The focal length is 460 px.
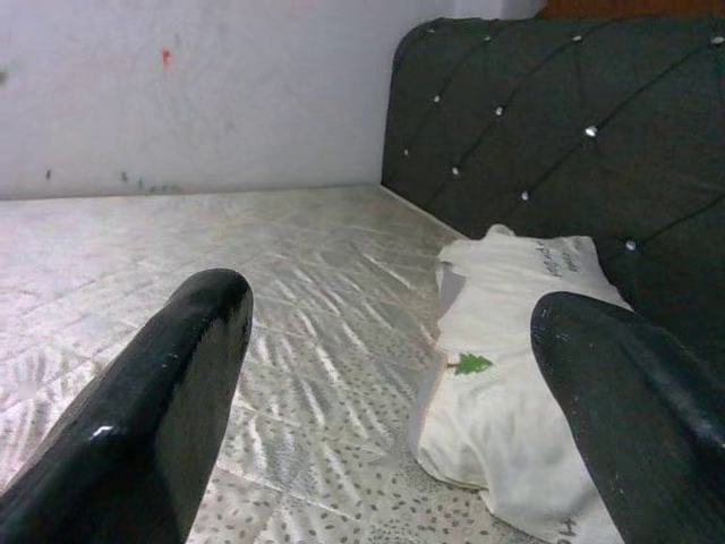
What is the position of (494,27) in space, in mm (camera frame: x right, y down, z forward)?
(316, -596, 1115)

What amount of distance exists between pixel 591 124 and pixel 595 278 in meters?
0.344

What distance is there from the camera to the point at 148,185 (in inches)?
52.10

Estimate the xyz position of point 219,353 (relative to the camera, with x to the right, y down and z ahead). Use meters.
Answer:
(-0.027, 0.015, 0.084)

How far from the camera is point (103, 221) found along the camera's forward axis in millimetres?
1120

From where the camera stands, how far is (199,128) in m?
1.320

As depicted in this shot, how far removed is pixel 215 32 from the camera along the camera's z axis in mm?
1239

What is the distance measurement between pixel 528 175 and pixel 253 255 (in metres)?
0.650

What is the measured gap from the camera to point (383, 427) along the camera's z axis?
614 millimetres

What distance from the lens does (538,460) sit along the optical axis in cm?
49.0

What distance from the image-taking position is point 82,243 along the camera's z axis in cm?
100.4

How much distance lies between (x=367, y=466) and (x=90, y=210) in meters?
1.023

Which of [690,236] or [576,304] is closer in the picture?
[576,304]

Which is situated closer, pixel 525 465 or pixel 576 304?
pixel 576 304

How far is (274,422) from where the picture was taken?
1.977 feet

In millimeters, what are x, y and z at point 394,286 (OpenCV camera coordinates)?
(62, 31, 970)

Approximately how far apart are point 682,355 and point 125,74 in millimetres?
1414

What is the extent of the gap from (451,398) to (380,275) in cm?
49.2

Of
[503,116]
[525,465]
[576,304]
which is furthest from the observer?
[503,116]

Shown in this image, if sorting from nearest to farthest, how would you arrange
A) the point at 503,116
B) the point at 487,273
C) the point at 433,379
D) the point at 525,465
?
1. the point at 525,465
2. the point at 433,379
3. the point at 487,273
4. the point at 503,116

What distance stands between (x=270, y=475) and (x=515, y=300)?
399 mm

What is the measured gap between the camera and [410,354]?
765 millimetres
